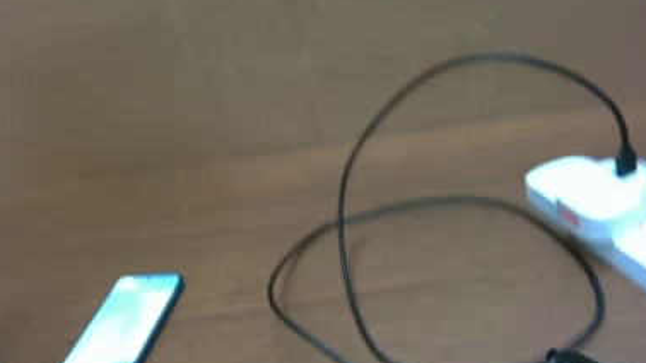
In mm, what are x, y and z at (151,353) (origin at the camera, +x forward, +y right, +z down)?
(457, -145, 144)

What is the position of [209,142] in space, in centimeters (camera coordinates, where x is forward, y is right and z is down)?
(72.9, -15.2, -5.1)

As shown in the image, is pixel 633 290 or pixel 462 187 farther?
pixel 462 187

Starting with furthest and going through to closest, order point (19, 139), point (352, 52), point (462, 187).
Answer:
point (19, 139) > point (352, 52) > point (462, 187)

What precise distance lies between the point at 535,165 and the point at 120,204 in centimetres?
48.4

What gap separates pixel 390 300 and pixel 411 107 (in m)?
0.282

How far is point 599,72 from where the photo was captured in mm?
605

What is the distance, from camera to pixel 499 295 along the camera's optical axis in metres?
0.427

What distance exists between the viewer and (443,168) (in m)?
0.585

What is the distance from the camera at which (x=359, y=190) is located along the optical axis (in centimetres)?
58.8

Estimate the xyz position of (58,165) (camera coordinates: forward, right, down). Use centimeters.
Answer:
(79.0, -39.1, -2.4)

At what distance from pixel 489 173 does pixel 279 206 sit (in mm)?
217

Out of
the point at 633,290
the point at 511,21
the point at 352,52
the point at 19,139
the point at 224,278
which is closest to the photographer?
the point at 633,290

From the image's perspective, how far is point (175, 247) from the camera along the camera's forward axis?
0.582 metres

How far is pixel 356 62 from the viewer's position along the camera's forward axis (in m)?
0.638

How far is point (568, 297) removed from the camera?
41.2cm

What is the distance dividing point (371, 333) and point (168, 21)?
436 mm

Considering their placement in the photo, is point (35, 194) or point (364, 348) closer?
point (364, 348)

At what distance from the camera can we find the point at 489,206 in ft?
1.696

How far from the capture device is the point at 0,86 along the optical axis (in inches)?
28.81

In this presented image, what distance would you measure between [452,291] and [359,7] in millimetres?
326

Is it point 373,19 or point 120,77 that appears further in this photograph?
point 120,77

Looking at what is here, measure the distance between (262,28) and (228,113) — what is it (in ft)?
0.405
